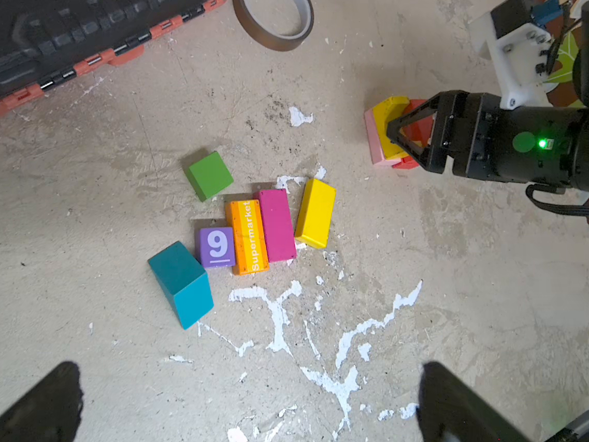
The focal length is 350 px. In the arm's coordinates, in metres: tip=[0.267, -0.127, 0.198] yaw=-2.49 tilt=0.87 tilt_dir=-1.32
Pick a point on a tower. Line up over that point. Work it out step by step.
Tower: at (382, 127)
Going straight down, the gripper lands at: (139, 339)
Error right in the picture ≈ 0.236 m
Error up in the picture ≈ 0.196 m
Picture right, in the arm's axes = (cos(yaw), sin(yaw)) = (cos(-2.49), sin(-2.49)) = (-0.795, -0.606)
Picture up, in the arm's axes = (-sin(yaw), cos(yaw)) = (0.606, -0.795)
Move = error right × picture right + error up × picture up = 0.236 × (-0.795, -0.606) + 0.196 × (0.606, -0.795) = (-0.069, -0.299) m
Target = tip + move = (0.267, -0.127) + (-0.069, -0.299) = (0.198, -0.426) m
Length of the move = √((-0.069)² + (-0.299)²) = 0.307 m
Already lined up (within 0.02 m)? 0.307 ≥ 0.02, so no
